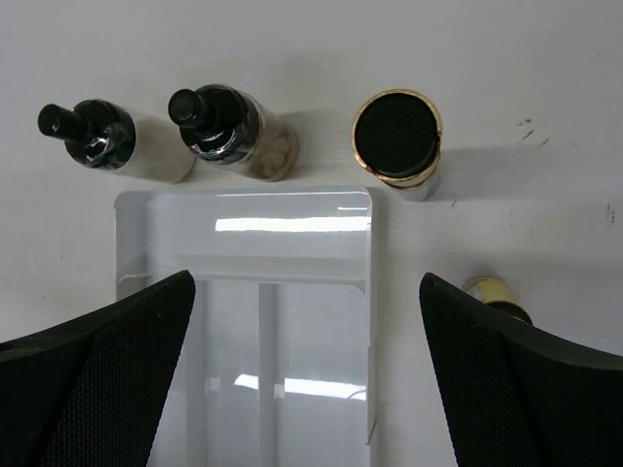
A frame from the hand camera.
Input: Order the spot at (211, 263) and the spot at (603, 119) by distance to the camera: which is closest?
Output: The spot at (603, 119) is the nearer one.
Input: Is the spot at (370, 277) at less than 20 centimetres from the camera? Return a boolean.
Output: false
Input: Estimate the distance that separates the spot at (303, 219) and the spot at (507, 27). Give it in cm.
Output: The distance is about 24 centimetres.
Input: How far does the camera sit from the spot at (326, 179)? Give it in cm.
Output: Around 37 centimetres.
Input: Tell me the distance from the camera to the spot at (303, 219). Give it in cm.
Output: Around 38 centimetres.
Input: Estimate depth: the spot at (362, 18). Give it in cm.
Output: I'd estimate 36 centimetres.
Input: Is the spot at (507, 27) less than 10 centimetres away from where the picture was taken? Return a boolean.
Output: false
